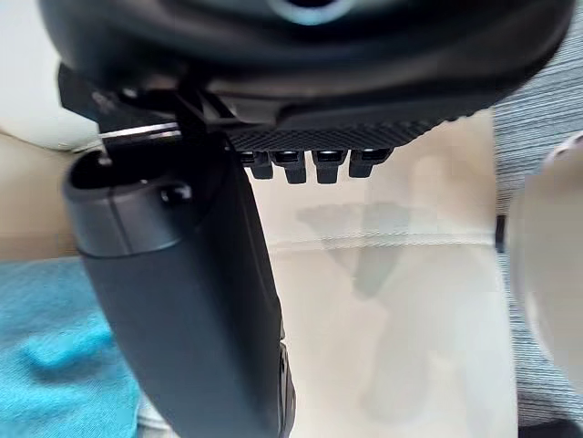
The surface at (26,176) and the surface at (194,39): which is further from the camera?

surface at (26,176)

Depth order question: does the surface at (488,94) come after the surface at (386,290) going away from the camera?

no

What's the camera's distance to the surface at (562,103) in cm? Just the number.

55.4

